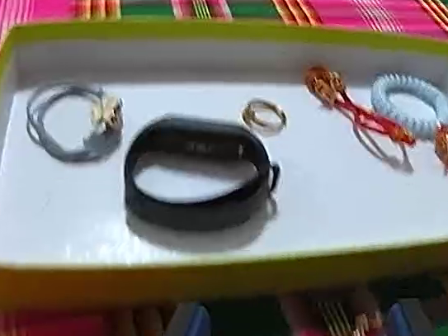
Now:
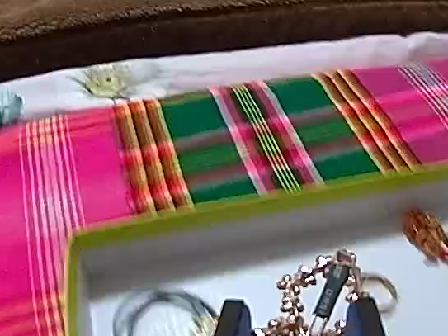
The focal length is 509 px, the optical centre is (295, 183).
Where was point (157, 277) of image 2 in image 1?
[78, 79]
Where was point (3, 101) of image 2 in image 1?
out of view
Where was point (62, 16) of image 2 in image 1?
out of view
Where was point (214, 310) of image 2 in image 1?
[118, 105]
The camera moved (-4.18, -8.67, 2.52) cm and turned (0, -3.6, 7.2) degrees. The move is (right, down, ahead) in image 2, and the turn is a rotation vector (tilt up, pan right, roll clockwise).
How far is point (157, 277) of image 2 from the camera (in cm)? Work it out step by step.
Same point in image 1: (78, 79)
Lens distortion: too large to triangulate
Depth by eye ≈ 23.2 cm
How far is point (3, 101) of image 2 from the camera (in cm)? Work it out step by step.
Same point in image 1: out of view, so can't triangulate
Depth by eye ≈ 37.9 cm
